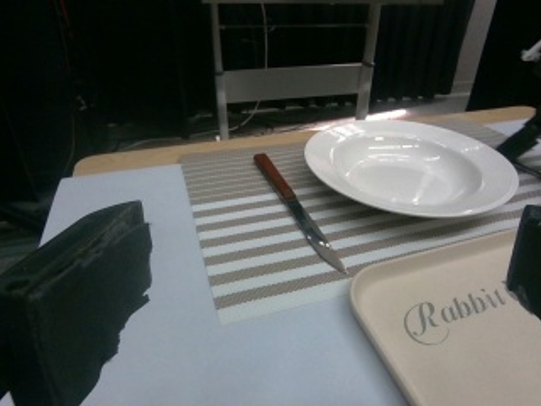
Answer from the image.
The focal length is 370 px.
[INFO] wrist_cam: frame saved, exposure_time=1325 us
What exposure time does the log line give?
1325 us
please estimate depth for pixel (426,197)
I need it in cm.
36.5
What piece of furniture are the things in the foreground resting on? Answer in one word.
Table
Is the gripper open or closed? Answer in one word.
Open
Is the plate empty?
Yes, there is nothing on the plate.
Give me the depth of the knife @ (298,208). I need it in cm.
35.1
